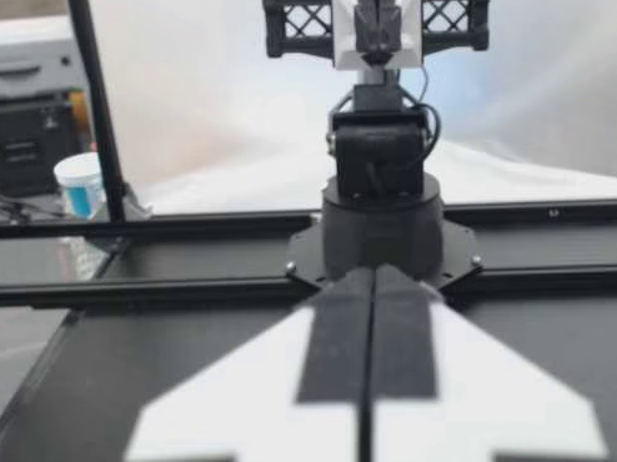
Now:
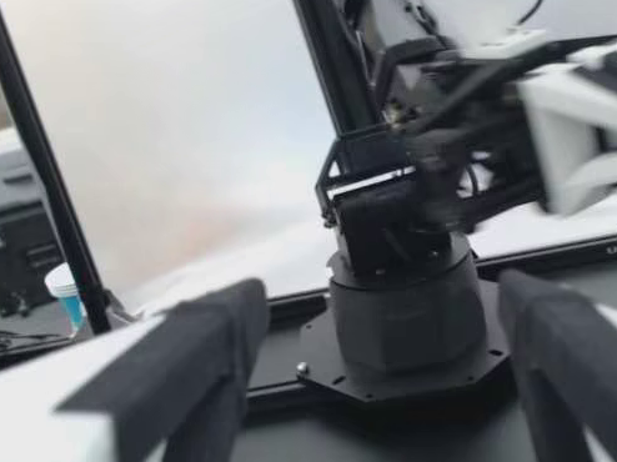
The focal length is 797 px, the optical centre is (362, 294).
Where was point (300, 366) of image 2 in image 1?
[289, 265]
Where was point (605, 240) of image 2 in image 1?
[549, 204]
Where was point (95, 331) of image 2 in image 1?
[110, 215]
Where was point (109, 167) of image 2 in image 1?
[144, 77]
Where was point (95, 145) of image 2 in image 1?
[135, 56]
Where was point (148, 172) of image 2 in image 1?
[176, 87]
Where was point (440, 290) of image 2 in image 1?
[411, 218]
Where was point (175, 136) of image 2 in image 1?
[204, 60]
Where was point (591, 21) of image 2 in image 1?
[566, 19]
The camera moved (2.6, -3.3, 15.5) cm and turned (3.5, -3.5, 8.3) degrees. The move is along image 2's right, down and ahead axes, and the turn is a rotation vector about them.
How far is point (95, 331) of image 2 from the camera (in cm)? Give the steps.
In image 1: (110, 215)
Lens distortion: small
With the camera's turn undone = (110, 215) rotated by (-3.5, 3.5, -8.3) degrees = (158, 298)
Disparity in x = 158 - 95 = 63 px
Pixels from centre = 158 - 362 = -204 px
Depth = (focal length · move right - pixels from centre · move ahead) / disparity = (797 · 2.6 - (-204) · 15.5) / 63 = (2072.2 - (-3162)) / 63 = 5234.2 / 63 = 83.1 cm
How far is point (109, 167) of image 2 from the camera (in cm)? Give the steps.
In image 1: (144, 77)
Lens distortion: small
With the camera's turn undone = (144, 77) rotated by (-3.5, 3.5, -8.3) degrees = (173, 160)
Disparity in x = 173 - 109 = 64 px
Pixels from centre = 173 - 362 = -189 px
Depth = (focal length · move right - pixels from centre · move ahead) / disparity = (797 · 2.6 - (-189) · 15.5) / 64 = (2072.2 - (-2929.5)) / 64 = 5001.7 / 64 = 78.2 cm
